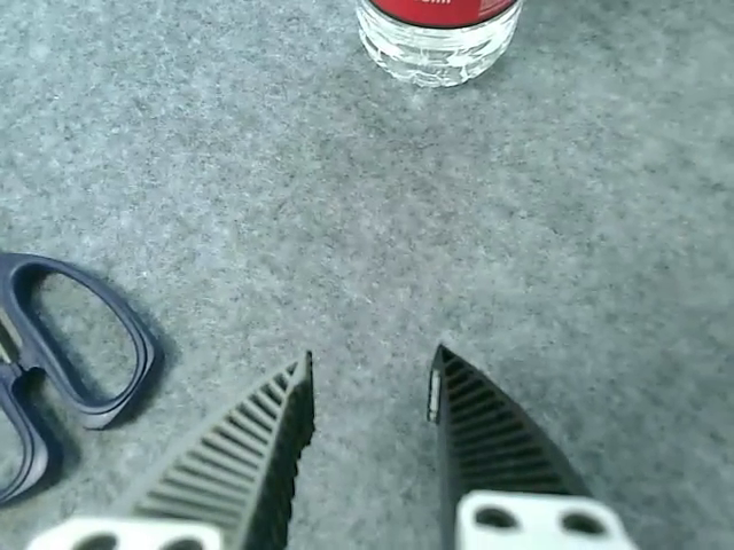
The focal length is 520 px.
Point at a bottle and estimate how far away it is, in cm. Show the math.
Location: (436, 34)
Edge pixels: (362, 43), (508, 43)
Apparent span = 508 - 362 = 146 px
True span ≈ 5.1 cm
Distance = focal length * true span / apparent span = 520 * 5.1 / 146 = 18.2 cm
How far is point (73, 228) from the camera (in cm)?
18.7
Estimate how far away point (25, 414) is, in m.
0.161
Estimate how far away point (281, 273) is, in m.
0.177
